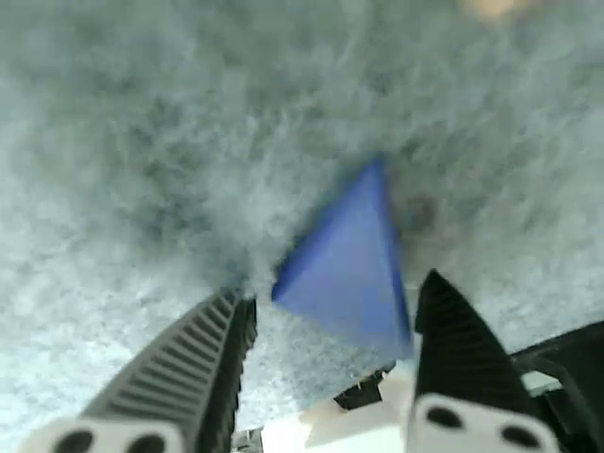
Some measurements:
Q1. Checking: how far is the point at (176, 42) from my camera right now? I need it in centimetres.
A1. 6.8 centimeters

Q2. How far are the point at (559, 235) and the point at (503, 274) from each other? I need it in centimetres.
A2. 2.0 centimeters

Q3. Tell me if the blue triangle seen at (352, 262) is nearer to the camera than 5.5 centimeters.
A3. No

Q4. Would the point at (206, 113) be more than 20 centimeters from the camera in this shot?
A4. No

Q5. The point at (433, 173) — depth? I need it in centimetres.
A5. 10.0 centimeters

